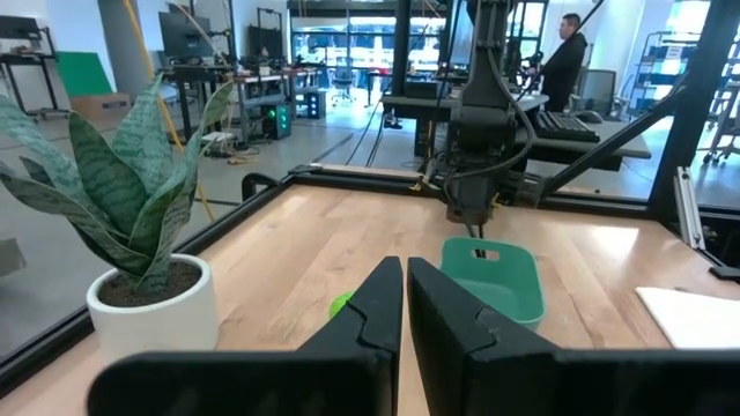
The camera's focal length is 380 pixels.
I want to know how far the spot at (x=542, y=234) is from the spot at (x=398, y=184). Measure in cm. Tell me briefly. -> The distance of the spot at (x=542, y=234) from the spot at (x=398, y=184) is about 29.8 cm.
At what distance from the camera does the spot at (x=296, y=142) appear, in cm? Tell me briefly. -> The distance from the camera to the spot at (x=296, y=142) is 433.3 cm.
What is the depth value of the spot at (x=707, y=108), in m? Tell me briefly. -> The camera is separated from the spot at (x=707, y=108) by 0.612 m.
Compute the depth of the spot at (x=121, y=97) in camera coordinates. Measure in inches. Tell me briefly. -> From the lens, the spot at (x=121, y=97) is about 194.6 in away.
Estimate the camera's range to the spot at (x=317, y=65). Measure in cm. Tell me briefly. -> The camera is separated from the spot at (x=317, y=65) by 467.8 cm.
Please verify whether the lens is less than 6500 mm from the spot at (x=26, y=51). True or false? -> True.
